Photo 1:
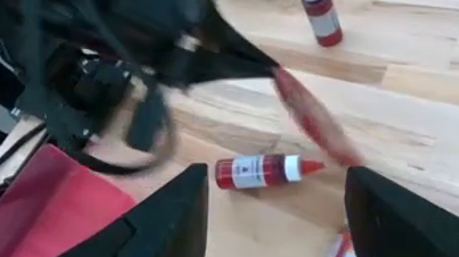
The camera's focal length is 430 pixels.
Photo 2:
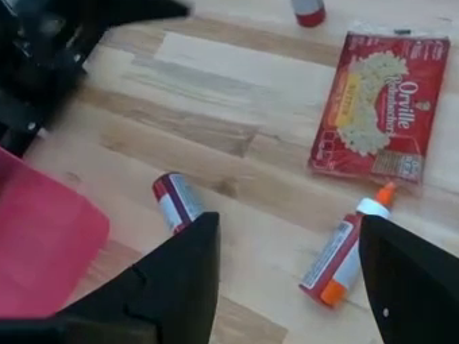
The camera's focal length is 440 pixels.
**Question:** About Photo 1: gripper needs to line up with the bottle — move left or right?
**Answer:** right

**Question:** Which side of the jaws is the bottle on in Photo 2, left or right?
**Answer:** right

